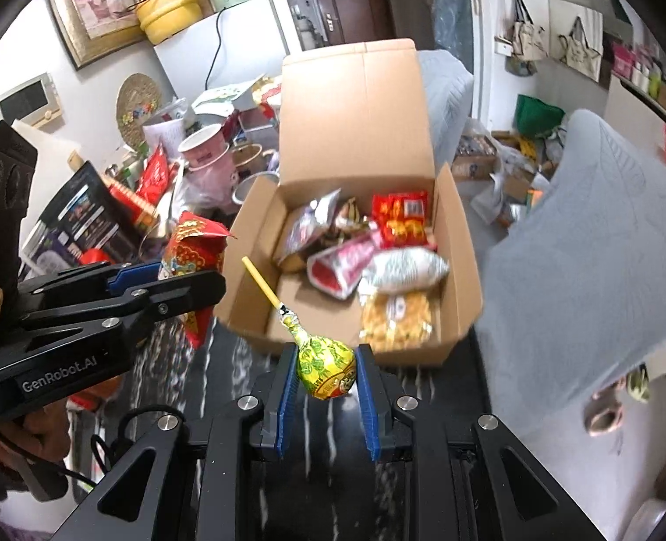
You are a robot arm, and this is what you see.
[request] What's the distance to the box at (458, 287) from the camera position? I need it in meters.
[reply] About 0.236 m
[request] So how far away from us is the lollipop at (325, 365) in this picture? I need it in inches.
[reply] About 4.0 in
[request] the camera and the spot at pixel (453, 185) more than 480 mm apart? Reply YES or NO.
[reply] NO
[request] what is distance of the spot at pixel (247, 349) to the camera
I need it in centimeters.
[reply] About 34.1 cm
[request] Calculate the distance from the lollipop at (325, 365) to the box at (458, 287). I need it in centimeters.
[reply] About 18.3 cm
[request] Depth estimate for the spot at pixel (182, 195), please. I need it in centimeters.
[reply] About 37.6 cm
